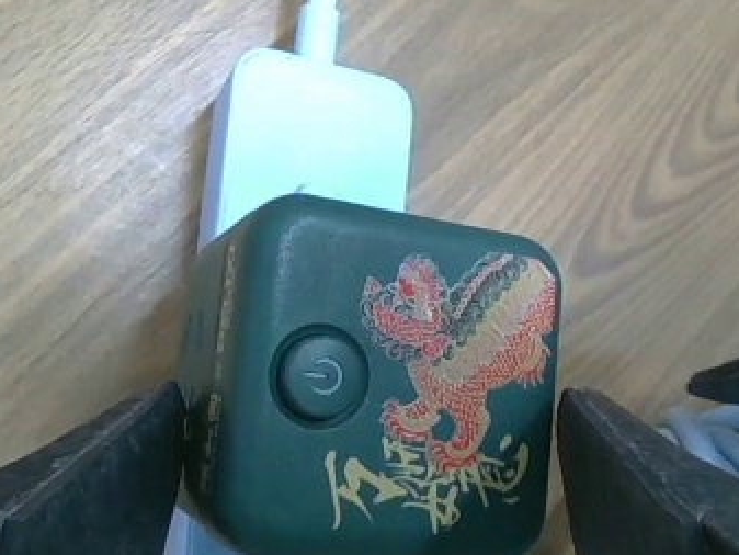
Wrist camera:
### Between the surface at (x=729, y=167) and the plug seen at (x=380, y=387), how far is it? Reply in plain English.
Measured in 3D, the distance from the plug seen at (x=380, y=387) to the surface at (x=729, y=167) is 19.5 cm.

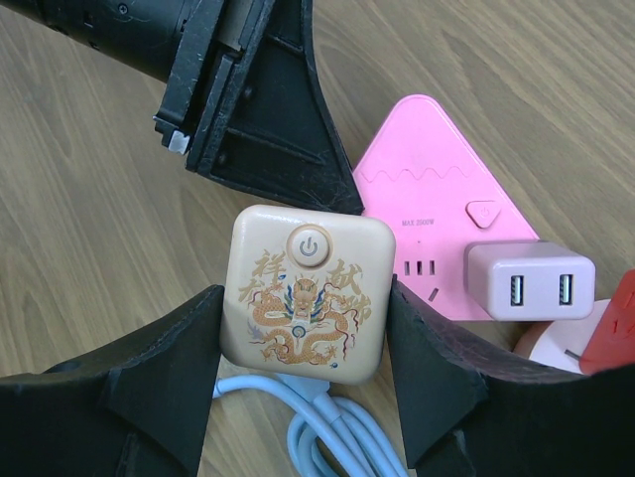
### Between the surface at (x=160, y=83) and the pink block seen at (x=427, y=189), how far is it? Reply in plain English.
Measured in 3D, the distance from the pink block seen at (x=427, y=189) to the surface at (x=160, y=83) is 24.0 cm.

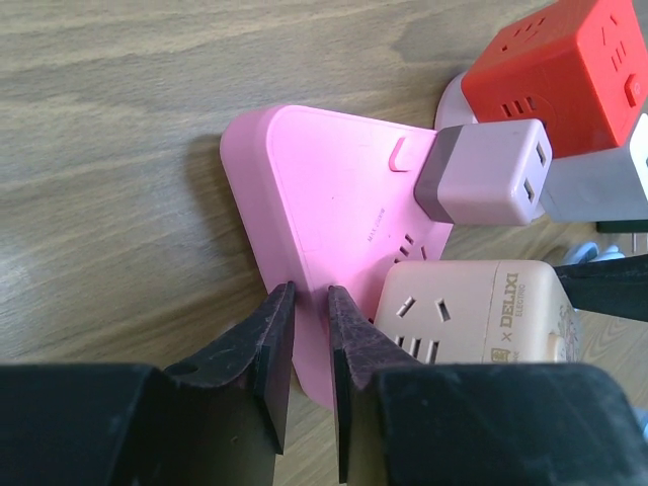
### Between the red cube socket seen at (x=567, y=66) and the pink triangular power strip seen at (x=324, y=192), how far is it? Reply in plain English.
Measured in 3D, the distance from the pink triangular power strip seen at (x=324, y=192) to the red cube socket seen at (x=567, y=66) is 12.0 cm.

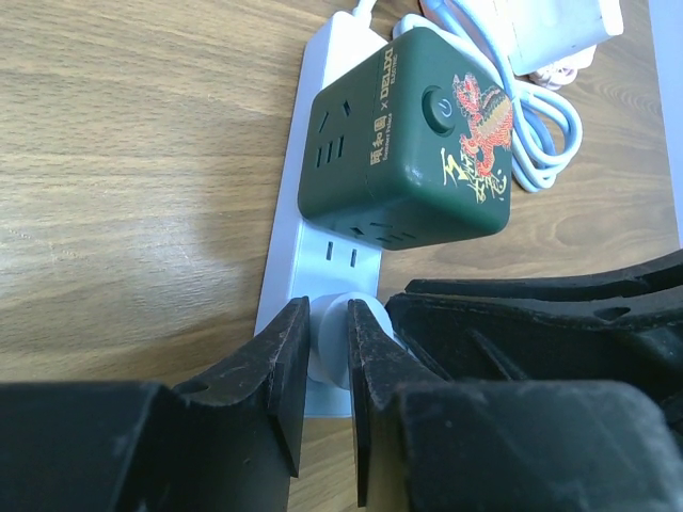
### Between the green cube seen at (x=411, y=139) and the power strip seen at (x=320, y=256), how far is it? Reply in plain English.
Measured in 3D, the distance from the power strip seen at (x=320, y=256) to the green cube seen at (x=411, y=139) is 6.6 cm.

